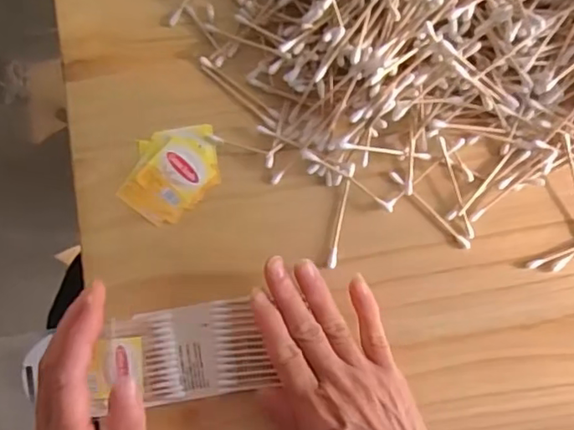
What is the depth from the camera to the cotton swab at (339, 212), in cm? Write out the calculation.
Edges: (350, 167), (331, 269)
Actual size parallel to the image plane ≈ 7.1 cm
Apparent size = √((350 − 331)² + (269 − 167)²) = 104 px
Focal length ≈ 590 px
Distance = focal length × actual size ÷ apparent size = 590 × 7.1 ÷ 104 = 40.3 cm
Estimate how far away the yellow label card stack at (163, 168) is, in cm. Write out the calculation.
Edges: (169, 129), (169, 224)
Actual size parallel to the image plane ≈ 6.6 cm
Apparent size = 224 − 129 = 95 px
Distance = focal length × actual size ÷ apparent size = 590 × 6.6 ÷ 95 = 41.0 cm
